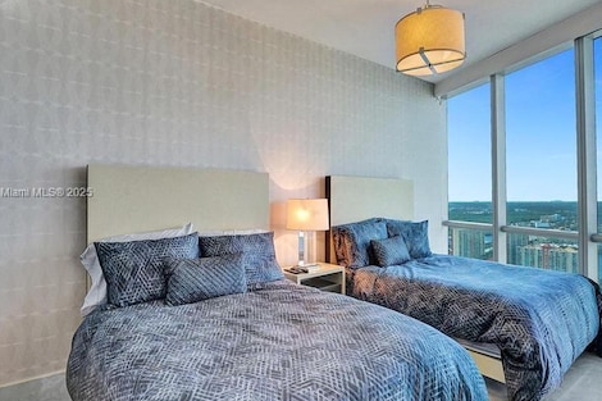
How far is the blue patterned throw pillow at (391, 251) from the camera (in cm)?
356.1
